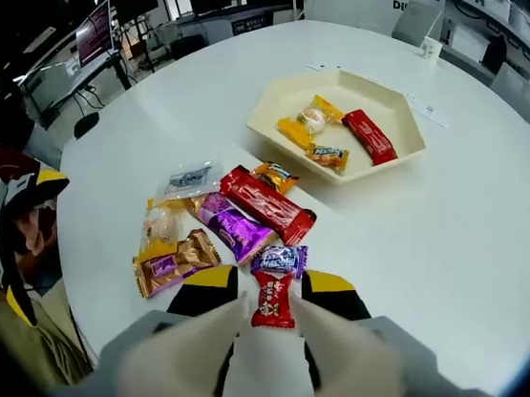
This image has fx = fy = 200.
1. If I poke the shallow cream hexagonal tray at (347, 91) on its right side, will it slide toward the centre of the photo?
yes
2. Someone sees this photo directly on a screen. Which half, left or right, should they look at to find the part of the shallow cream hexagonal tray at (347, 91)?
right
